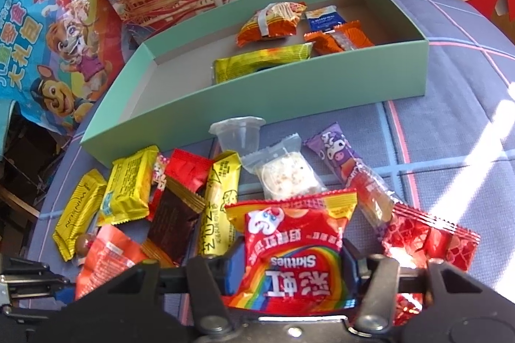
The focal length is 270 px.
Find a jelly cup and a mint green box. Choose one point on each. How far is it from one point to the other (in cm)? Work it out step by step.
Jelly cup: pixel (238, 131), depth ≈ 21.4 cm
Mint green box: pixel (318, 84), depth ≈ 20.9 cm
Offset across the image ≈ 7.5 cm
Depth offset = 21.4 - 20.9 = 0.5 cm
Total distance = √(offset across the image² + depth offset²) = √(7.5² + 0.5²) = 7.5 cm
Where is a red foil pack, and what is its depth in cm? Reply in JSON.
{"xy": [427, 241], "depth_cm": 13.9}
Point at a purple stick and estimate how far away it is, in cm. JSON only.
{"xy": [340, 157], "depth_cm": 18.8}
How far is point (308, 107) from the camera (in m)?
0.230
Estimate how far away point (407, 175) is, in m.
0.181
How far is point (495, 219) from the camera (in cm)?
14.3
